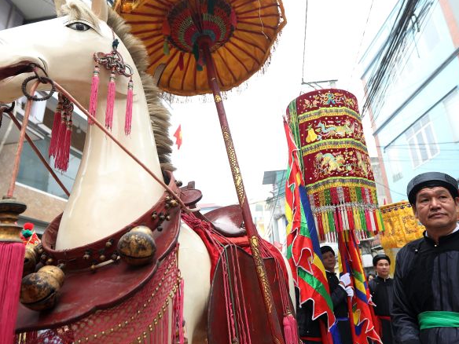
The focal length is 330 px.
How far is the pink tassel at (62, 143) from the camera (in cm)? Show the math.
Edges: (66, 121), (60, 171)
Actual span ~ 25.0 cm
Span in the image = sqrt((66 - 60)**2 + (171 - 121)**2) = 50 px
Depth = focal length * actual span / span in the image = 330 * 25.0 / 50 = 165.0 cm
